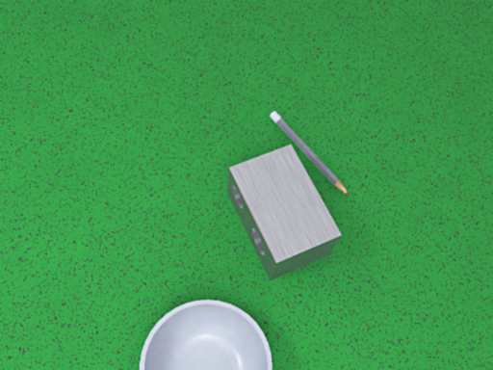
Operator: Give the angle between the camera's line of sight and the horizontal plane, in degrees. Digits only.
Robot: 64
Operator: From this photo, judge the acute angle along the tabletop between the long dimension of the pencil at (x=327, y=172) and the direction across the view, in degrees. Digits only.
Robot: 51
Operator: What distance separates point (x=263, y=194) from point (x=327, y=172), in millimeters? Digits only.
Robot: 78
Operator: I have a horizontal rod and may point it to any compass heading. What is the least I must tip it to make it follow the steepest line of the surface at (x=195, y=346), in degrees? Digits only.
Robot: 0
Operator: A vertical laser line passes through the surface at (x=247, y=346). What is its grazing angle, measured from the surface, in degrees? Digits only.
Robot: 41
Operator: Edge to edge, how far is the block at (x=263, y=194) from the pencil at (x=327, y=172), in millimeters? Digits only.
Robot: 22
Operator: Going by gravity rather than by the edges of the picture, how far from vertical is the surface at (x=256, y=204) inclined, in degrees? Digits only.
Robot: 90
